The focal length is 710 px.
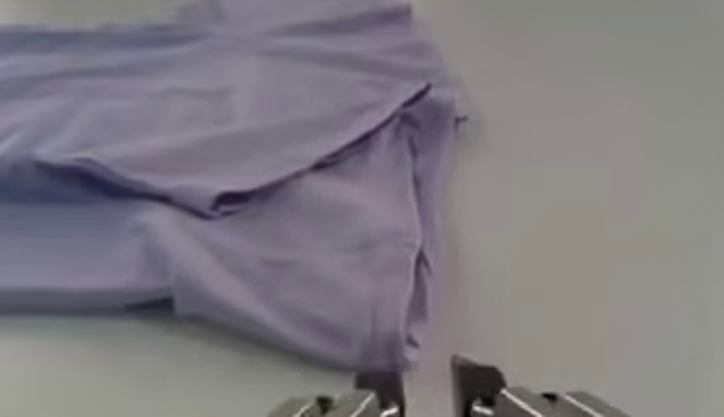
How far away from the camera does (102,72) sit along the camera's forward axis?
1.611 ft

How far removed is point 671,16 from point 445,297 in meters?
0.363

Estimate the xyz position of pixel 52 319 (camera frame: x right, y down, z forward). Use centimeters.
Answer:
(-13.1, 4.7, 31.2)

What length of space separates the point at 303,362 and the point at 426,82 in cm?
23.4

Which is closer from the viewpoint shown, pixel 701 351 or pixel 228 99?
pixel 701 351

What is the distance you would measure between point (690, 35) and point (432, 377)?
37.3cm

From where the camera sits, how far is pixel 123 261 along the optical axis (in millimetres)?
325

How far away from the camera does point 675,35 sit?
1.694ft

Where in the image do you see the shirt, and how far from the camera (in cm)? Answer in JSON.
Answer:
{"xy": [147, 145], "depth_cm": 38.9}

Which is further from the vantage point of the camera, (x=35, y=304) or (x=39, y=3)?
(x=39, y=3)

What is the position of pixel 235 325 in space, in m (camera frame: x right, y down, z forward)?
(-0.051, 0.048, 0.294)

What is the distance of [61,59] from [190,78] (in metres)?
0.106

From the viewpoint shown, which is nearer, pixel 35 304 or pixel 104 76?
pixel 35 304

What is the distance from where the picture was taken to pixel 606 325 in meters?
0.294

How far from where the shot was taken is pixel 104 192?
367 mm

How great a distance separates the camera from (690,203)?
14.09 inches

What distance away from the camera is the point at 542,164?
1.287 ft

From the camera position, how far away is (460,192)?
37.5cm
